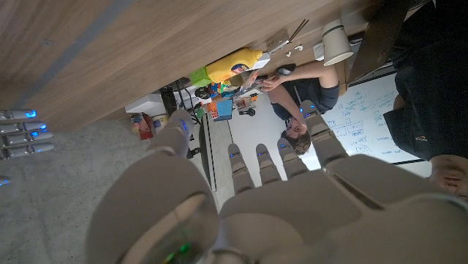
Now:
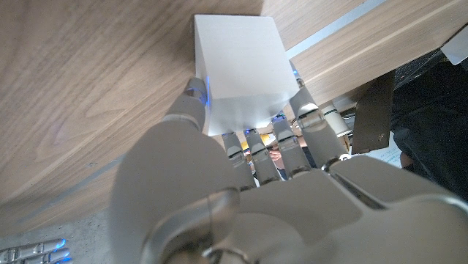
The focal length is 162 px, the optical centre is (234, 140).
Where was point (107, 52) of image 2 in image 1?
out of view
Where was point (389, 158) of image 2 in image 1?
[384, 102]
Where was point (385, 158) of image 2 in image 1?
[380, 102]
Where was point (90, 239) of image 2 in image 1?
[85, 150]
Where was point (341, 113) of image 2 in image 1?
[348, 36]
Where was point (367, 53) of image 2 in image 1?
out of view
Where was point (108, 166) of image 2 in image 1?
[71, 51]
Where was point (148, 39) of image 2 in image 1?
out of view
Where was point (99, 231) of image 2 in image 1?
[93, 144]
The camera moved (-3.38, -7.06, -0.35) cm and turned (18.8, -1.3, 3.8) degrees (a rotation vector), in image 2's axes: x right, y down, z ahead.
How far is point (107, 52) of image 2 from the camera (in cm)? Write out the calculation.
In image 1: out of view, so can't triangulate
Estimated depth ~ 12.6 cm
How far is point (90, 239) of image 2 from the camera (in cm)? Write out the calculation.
In image 1: (85, 150)
Lens distortion: small, but non-square pixels can throw off triangulation
Estimated depth ~ 74.6 cm
